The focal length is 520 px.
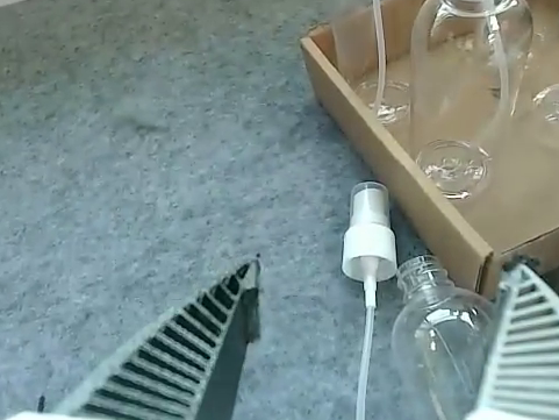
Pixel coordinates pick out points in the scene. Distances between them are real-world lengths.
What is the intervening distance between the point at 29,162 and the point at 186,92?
4.12 inches

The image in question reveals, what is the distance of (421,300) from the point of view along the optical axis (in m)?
0.215

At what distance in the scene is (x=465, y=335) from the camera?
21.0cm

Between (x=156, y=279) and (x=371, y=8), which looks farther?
(x=156, y=279)

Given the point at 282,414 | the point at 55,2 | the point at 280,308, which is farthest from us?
the point at 55,2

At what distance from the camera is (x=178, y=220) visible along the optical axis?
0.890 feet

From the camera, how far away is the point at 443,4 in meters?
0.180

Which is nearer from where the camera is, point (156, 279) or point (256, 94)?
point (156, 279)

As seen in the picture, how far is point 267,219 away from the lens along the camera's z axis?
0.857ft

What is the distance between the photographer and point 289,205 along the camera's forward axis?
0.263 meters

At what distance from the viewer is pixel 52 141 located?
0.326 m

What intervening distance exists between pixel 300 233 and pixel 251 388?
7.4 cm

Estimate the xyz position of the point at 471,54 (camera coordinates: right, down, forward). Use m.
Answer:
(0.069, -0.056, 0.188)

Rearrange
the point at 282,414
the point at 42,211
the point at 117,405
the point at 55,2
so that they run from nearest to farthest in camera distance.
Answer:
1. the point at 117,405
2. the point at 282,414
3. the point at 42,211
4. the point at 55,2

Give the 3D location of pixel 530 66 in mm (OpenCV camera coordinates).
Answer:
(135, -77, 282)

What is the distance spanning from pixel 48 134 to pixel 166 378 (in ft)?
0.916

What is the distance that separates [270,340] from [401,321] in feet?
0.182

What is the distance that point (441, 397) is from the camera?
7.90 inches

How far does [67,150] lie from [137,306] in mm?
125

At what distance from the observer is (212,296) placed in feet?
0.390

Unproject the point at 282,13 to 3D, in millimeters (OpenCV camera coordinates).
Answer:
(2, -134, 355)

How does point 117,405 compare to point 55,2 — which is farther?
point 55,2

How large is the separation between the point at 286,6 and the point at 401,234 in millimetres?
198
